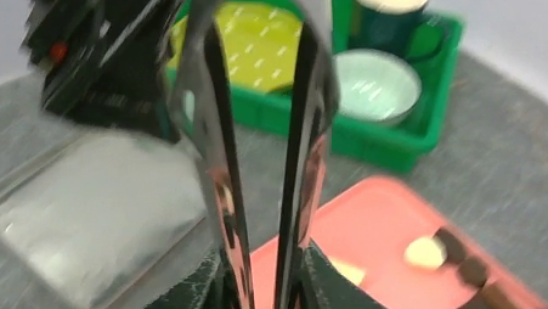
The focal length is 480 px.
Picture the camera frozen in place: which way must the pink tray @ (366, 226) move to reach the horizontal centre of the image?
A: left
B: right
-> A
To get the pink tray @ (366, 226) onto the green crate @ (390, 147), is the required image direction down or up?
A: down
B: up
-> B
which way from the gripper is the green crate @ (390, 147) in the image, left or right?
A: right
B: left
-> A
